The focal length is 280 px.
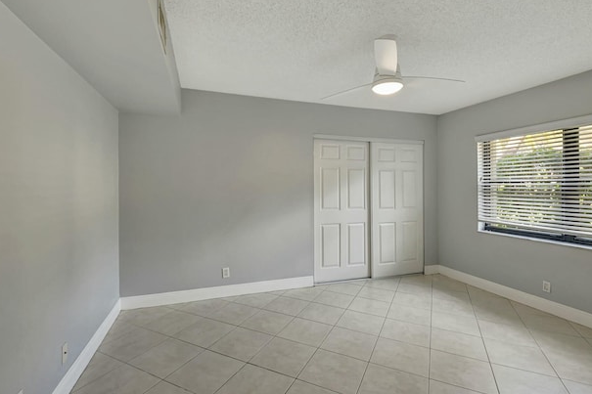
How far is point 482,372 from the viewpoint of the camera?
2.06 m

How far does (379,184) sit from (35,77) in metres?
3.84

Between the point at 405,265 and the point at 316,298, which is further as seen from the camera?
the point at 405,265

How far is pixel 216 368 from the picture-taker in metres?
2.16

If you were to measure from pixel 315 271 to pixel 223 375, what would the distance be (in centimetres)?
208

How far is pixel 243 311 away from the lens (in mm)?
3155

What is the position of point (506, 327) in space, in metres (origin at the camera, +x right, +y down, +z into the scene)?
(2.06, 1.27, 2.74)

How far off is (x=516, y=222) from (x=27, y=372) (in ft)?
15.0

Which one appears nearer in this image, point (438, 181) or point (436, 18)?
point (436, 18)

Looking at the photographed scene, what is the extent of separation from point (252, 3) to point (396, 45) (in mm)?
1172

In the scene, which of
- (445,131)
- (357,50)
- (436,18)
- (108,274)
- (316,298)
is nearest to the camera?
(436,18)

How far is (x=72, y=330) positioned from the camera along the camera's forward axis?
2016 millimetres

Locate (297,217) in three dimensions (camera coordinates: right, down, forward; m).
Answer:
(0.03, 0.28, 3.85)

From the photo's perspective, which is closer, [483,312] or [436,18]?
[436,18]

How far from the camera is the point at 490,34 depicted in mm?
2120

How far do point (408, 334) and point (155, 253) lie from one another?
2844 millimetres

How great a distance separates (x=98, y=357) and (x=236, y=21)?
9.26ft

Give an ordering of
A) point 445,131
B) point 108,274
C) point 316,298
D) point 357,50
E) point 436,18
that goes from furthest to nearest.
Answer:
point 445,131 > point 316,298 > point 108,274 > point 357,50 > point 436,18

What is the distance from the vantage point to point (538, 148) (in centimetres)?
319

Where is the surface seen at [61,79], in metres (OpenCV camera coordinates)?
(-1.56, -0.78, 1.88)

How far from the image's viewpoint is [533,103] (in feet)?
10.5

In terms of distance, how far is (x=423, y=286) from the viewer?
12.8 feet

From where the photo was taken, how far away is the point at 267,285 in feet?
12.2
